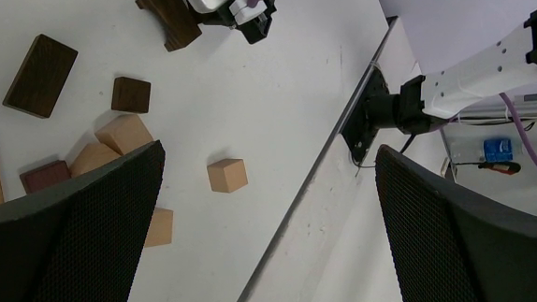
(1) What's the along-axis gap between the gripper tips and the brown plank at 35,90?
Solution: 9.8cm
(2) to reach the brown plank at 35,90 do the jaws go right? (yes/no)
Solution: No
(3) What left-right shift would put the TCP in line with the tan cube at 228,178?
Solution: 5.3cm left
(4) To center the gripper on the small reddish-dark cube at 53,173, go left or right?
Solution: Left
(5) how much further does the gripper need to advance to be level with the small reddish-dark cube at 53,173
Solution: 5.3cm
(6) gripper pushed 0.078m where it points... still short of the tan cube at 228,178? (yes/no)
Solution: Yes
